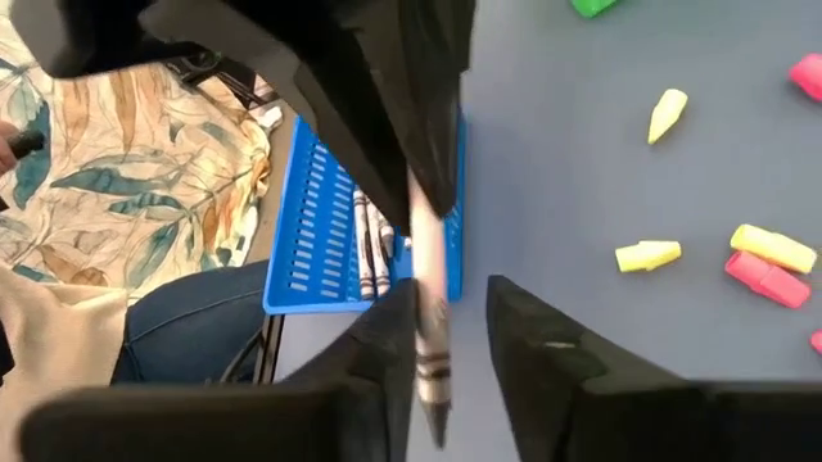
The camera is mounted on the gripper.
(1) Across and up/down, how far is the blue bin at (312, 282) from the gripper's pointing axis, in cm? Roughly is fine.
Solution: left: 7 and down: 7
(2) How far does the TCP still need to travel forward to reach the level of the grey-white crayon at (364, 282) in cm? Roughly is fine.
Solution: 14
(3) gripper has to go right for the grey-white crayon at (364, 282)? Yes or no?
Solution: no
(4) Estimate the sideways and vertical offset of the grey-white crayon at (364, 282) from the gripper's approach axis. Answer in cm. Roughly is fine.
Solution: left: 4 and down: 7
